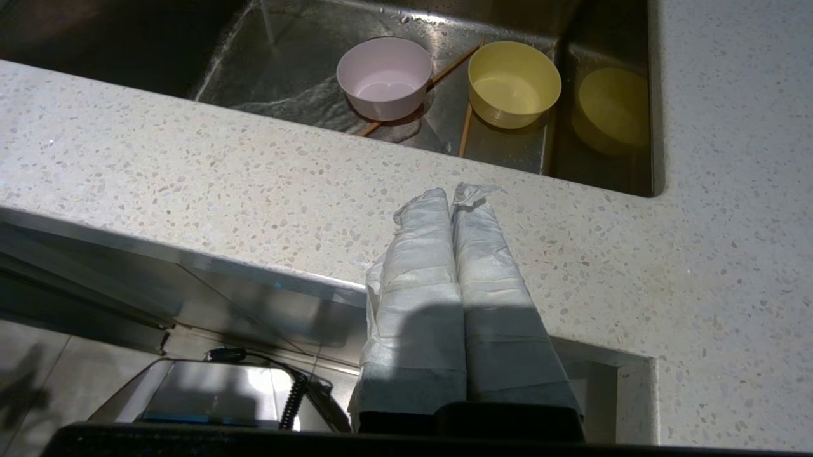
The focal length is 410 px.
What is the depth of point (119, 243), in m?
0.239
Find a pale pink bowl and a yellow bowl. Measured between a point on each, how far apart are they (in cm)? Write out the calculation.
Pale pink bowl: pixel (385, 67), depth ≈ 55.0 cm
Yellow bowl: pixel (515, 81), depth ≈ 55.3 cm
Difference across the image ≈ 17.7 cm
Depth difference = 55.3 - 55.0 = 0.3 cm
Straight-line distance = sqrt(difference across the image^2 + depth difference^2) = sqrt(17.7^2 + 0.3^2) = 17.7 cm
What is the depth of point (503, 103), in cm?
54.3
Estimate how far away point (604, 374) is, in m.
0.243
